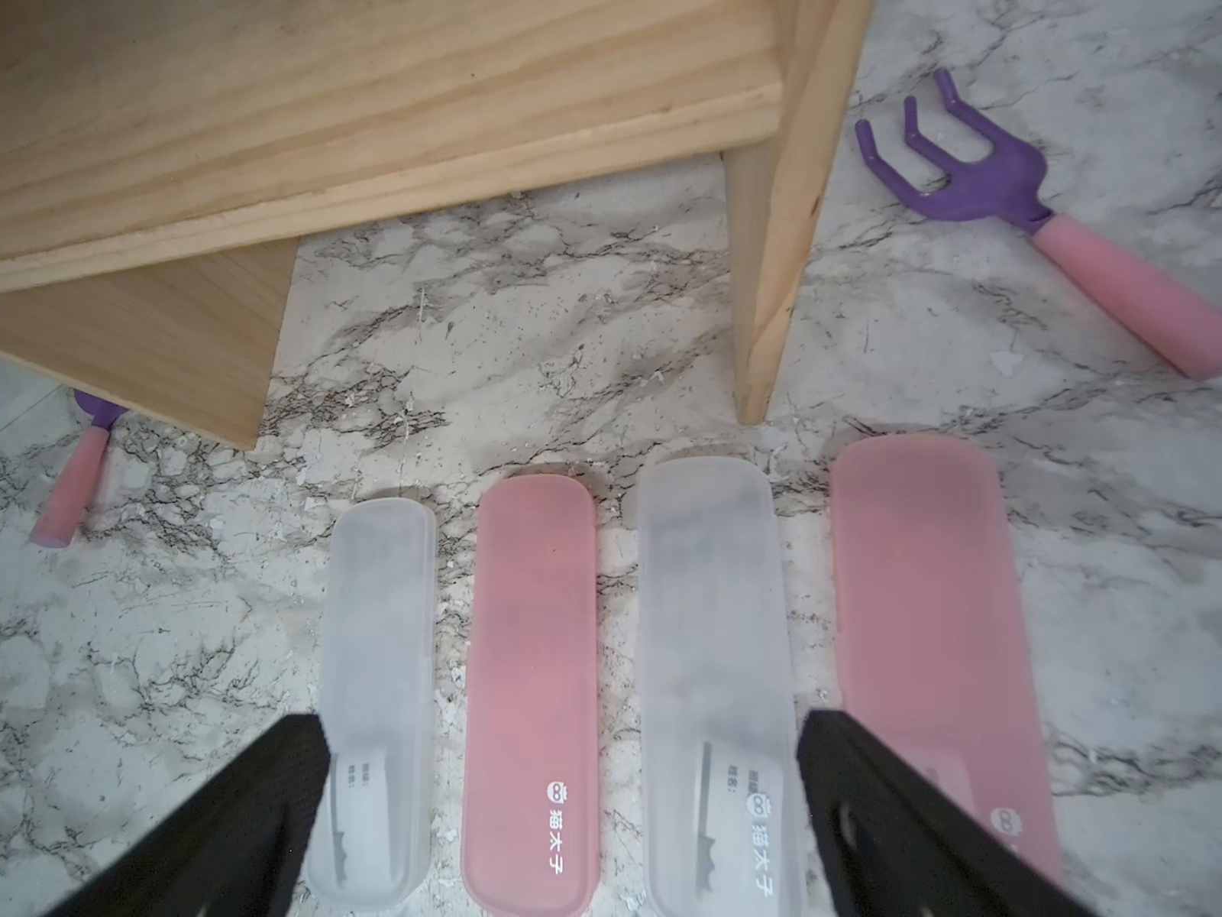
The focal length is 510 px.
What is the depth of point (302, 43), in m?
0.181
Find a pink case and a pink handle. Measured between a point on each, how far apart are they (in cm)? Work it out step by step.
Pink case: pixel (531, 778), depth ≈ 28.5 cm
Pink handle: pixel (72, 491), depth ≈ 43.3 cm
Gap across the image ≈ 41.7 cm
Depth gap = 43.3 - 28.5 = 14.8 cm
Distance = sqrt(gap across the image^2 + depth gap^2) = sqrt(41.7^2 + 14.8^2) = 44.2 cm
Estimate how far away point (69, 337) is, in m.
0.297
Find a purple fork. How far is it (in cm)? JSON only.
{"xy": [994, 192], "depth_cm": 30.2}
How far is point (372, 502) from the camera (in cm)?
35.9
